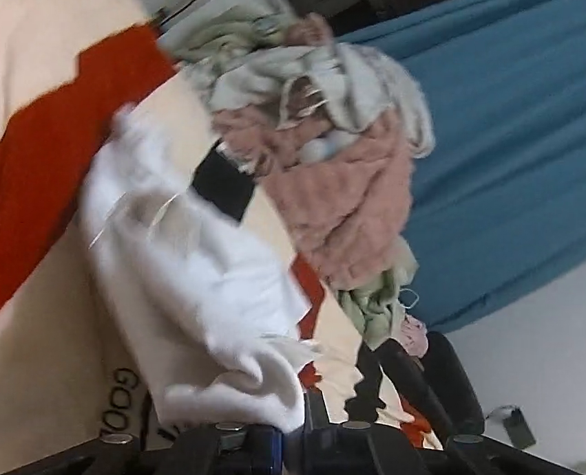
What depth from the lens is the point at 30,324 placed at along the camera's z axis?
9.30 inches

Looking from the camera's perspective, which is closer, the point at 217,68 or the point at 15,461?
the point at 15,461

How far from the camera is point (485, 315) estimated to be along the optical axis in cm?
232.9

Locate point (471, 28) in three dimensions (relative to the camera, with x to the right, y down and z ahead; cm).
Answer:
(64.4, -77.4, 169.2)

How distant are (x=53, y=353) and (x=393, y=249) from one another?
4.519 ft

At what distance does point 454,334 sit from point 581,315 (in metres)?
0.627

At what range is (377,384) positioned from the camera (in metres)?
0.855

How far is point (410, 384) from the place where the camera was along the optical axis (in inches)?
59.23

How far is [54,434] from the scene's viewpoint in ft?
0.700

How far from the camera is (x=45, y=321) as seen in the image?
0.247 meters

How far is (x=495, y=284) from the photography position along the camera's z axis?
7.448ft

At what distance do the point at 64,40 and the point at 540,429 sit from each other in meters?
1.998

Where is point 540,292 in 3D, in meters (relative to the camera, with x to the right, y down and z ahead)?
(1.183, 0.245, 2.257)

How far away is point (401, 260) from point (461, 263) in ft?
1.453

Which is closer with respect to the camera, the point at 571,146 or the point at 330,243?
the point at 330,243

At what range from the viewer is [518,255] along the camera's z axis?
219.2 cm

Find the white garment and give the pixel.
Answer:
(213,282)

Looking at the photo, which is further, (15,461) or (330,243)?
(330,243)
